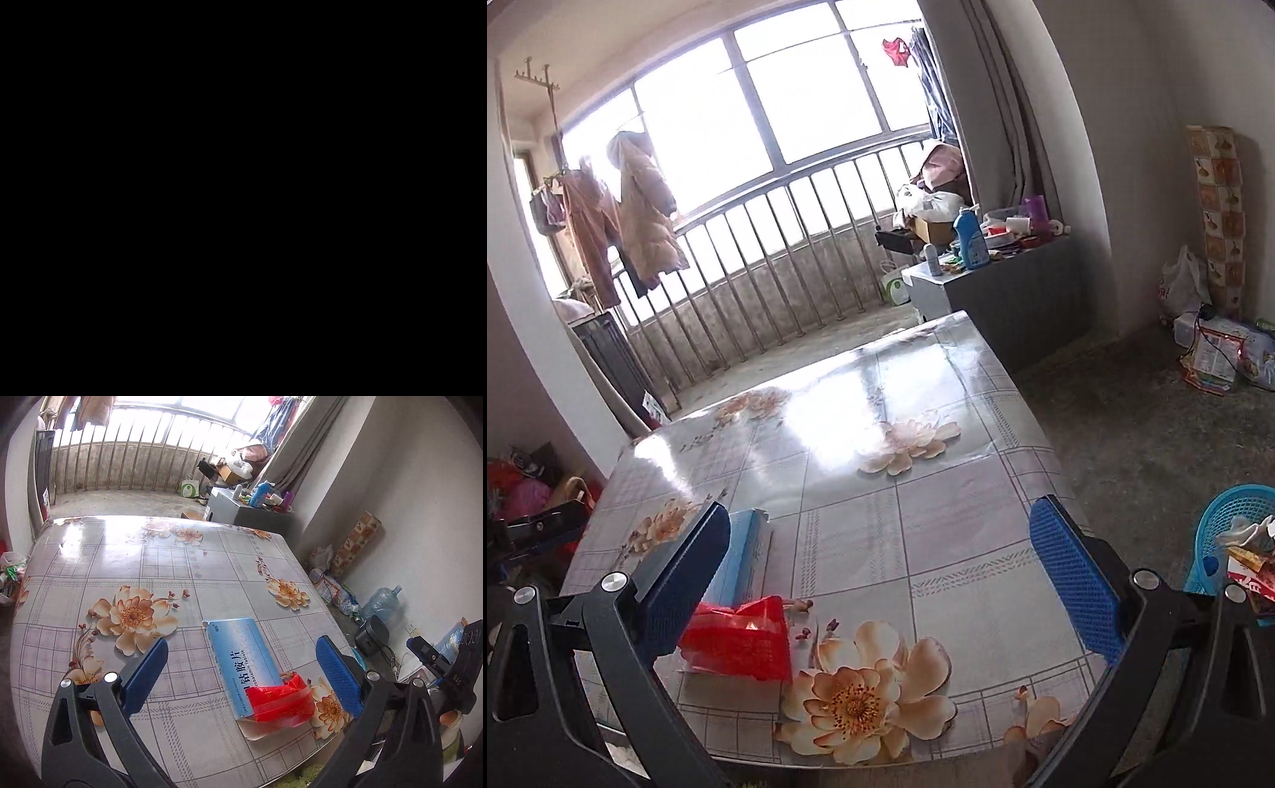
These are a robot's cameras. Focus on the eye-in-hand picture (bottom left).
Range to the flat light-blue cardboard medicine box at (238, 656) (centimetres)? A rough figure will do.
22cm
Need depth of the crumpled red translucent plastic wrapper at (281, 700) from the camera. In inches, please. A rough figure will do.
7in
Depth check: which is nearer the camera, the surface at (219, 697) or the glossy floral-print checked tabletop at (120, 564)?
the surface at (219, 697)
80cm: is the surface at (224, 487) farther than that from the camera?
yes
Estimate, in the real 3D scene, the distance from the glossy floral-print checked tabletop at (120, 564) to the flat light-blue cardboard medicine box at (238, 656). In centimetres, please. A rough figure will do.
26cm
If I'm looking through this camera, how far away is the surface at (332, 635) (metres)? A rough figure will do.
0.37m
